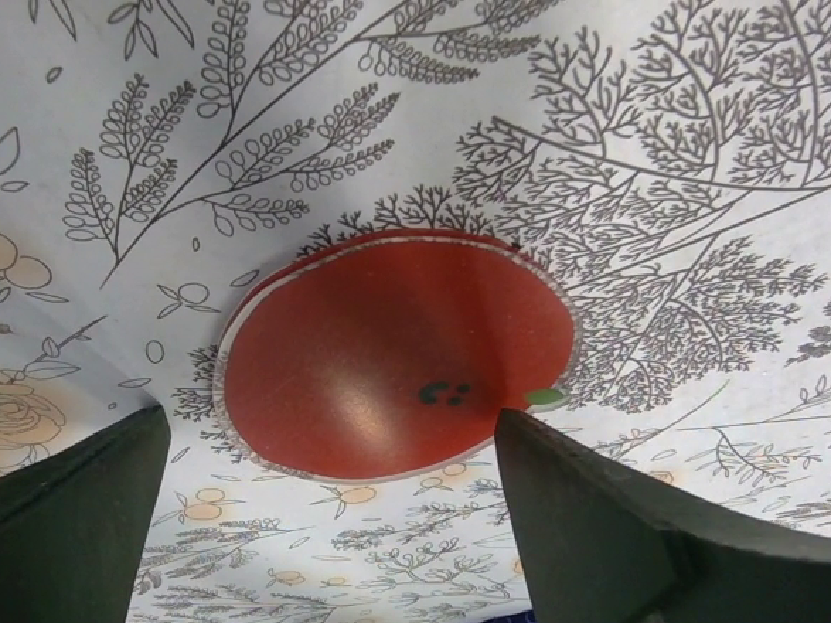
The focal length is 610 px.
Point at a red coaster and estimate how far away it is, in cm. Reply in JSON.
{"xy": [399, 337], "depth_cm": 13.1}
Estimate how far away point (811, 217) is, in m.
0.115
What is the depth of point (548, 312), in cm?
12.8
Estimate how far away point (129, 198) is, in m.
0.102
